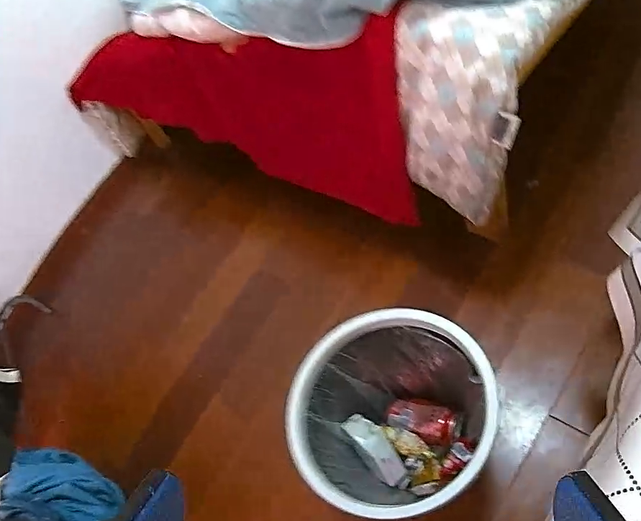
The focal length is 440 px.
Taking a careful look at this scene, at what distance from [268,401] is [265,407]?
0.043 feet

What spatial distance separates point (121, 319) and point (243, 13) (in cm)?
89.1

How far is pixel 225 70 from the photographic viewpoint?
34.28 inches

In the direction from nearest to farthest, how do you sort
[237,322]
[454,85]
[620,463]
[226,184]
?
[620,463], [454,85], [237,322], [226,184]

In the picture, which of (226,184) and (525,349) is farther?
(226,184)

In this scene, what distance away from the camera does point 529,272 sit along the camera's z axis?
794 millimetres

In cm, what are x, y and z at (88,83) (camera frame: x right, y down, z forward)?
(-84.8, -68.4, 137.3)

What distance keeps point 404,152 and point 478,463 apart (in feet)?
1.658

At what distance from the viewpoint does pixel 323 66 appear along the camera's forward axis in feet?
2.265

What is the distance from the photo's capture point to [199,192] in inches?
54.50

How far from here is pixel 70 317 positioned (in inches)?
52.31

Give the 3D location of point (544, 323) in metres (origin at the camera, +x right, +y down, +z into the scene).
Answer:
(0.405, 0.103, 0.722)

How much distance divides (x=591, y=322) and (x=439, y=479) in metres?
0.401

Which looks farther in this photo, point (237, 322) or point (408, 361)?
point (237, 322)

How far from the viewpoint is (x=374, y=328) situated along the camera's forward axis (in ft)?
1.788

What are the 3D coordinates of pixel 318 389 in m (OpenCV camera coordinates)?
(-0.004, 0.164, 0.549)

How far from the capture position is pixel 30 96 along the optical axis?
1293mm

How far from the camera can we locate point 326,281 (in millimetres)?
969

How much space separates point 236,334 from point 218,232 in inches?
14.03

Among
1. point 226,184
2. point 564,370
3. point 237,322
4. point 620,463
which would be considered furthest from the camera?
point 226,184

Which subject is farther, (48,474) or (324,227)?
(324,227)

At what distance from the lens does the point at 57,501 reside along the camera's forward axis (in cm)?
66.0

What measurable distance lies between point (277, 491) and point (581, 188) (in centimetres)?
90.3
